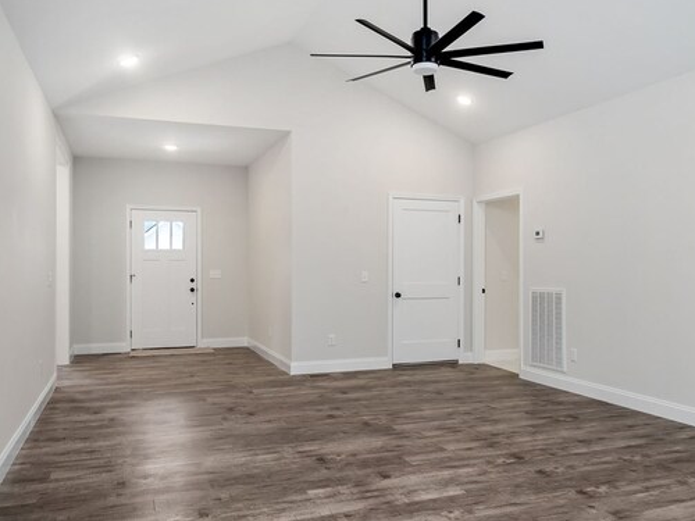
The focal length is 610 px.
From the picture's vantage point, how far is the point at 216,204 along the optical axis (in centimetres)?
939

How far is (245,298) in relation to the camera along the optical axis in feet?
31.3

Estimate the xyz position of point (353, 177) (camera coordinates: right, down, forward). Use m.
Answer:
(0.08, -0.98, 7.21)

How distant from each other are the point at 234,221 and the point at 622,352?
239 inches

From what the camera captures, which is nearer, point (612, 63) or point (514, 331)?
point (612, 63)

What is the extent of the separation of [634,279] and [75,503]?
14.7ft

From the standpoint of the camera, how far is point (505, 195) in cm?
705

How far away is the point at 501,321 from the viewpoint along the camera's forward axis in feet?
25.8

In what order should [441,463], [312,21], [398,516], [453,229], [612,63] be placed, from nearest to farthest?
[398,516]
[441,463]
[612,63]
[312,21]
[453,229]

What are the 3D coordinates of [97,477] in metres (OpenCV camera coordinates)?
(-1.43, 1.25, 3.58)

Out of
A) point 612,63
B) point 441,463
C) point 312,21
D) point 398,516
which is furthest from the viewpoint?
point 312,21

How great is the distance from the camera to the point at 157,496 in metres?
3.26

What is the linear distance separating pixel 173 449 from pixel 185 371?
3234 millimetres

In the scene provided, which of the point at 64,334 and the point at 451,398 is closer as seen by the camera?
the point at 451,398

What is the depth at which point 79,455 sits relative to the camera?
13.2ft

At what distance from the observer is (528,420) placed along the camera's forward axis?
4.80m

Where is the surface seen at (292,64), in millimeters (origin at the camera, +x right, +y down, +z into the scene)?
(-619, -2228, 6998)

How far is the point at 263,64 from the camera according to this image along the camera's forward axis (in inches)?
271

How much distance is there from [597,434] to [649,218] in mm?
1882

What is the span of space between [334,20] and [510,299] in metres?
4.08

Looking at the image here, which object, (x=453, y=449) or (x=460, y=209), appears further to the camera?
(x=460, y=209)

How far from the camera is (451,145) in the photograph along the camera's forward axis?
762 centimetres

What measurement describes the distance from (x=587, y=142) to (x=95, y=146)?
5938 millimetres
